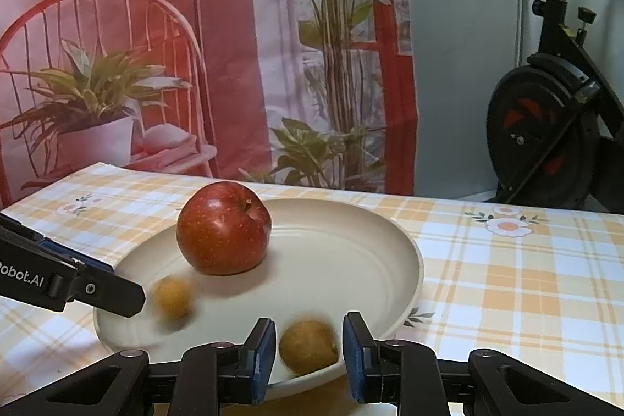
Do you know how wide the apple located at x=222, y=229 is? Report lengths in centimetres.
6.2 cm.
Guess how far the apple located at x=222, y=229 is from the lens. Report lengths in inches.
9.7 in.
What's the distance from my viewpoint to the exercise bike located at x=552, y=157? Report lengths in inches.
41.3 in.
